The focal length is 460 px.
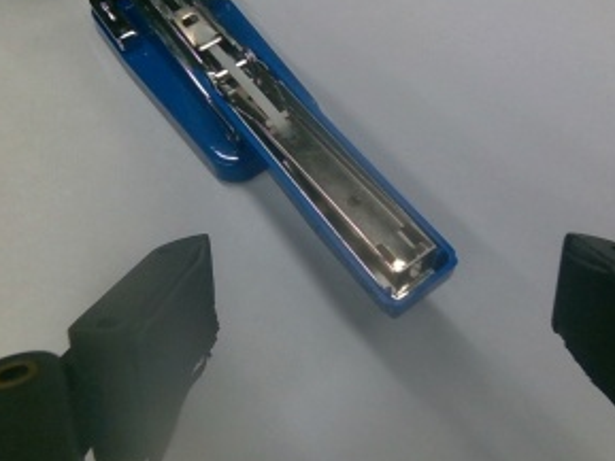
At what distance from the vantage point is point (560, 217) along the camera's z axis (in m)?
0.157

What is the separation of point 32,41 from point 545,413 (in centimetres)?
27.0

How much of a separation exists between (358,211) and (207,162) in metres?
0.076

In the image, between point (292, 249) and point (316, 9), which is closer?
point (292, 249)

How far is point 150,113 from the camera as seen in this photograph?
202 mm

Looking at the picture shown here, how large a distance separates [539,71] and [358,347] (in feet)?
0.450

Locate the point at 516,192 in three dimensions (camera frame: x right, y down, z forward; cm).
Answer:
(7.6, -1.4, 16.3)

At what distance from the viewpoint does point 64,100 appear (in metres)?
0.213

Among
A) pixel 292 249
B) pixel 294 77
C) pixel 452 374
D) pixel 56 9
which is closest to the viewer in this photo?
pixel 452 374

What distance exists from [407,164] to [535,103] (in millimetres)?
59

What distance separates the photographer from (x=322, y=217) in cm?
13.1

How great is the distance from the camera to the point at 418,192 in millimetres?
168

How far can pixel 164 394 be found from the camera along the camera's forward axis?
0.245 ft

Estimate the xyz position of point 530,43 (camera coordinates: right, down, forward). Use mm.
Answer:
(97, -81, 193)

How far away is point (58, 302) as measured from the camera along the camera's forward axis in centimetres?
16.9

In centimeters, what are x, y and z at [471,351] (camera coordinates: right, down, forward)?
(5.2, 3.8, 14.1)

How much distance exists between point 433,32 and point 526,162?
7.6cm

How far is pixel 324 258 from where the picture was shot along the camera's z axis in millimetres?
162

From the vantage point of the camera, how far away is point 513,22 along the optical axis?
19.9 centimetres

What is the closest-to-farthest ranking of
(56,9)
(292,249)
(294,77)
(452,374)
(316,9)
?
(452,374), (292,249), (294,77), (316,9), (56,9)

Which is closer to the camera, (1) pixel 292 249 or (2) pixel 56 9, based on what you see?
(1) pixel 292 249
